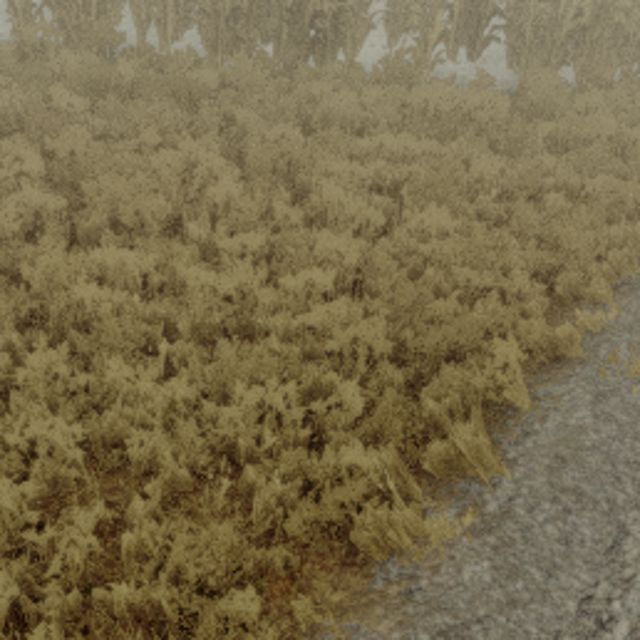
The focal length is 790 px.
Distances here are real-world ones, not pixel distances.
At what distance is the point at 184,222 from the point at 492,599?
546 centimetres

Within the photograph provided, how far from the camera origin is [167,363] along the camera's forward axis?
7369 millimetres

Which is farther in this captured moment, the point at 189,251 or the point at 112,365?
the point at 189,251

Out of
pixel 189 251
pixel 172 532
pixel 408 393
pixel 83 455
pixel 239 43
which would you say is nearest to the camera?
pixel 172 532

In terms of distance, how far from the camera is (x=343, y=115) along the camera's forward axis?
1194 centimetres

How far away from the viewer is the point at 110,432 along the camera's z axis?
6.36 metres

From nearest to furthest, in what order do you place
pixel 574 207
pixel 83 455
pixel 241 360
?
pixel 83 455, pixel 241 360, pixel 574 207

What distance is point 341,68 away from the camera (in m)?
13.2

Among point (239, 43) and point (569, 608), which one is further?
point (239, 43)

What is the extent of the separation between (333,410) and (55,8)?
1007 cm

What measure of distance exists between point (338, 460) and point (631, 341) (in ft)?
11.0

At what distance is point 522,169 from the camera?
35.3 feet

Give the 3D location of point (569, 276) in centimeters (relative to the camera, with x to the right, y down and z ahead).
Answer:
(277, -46, 882)

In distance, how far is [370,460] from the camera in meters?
6.12

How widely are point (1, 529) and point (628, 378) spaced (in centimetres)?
535

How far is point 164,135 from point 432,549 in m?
7.42

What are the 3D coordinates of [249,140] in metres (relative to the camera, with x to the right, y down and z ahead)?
(-0.91, -2.29, 10.39)

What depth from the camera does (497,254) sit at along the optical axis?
8.69m

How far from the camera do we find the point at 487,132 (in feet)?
39.1

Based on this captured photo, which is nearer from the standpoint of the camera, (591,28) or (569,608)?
(569,608)

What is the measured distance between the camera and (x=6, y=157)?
961cm

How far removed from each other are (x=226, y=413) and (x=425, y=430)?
6.03ft

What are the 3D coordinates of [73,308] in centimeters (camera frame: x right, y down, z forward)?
(-235, -9, 760)
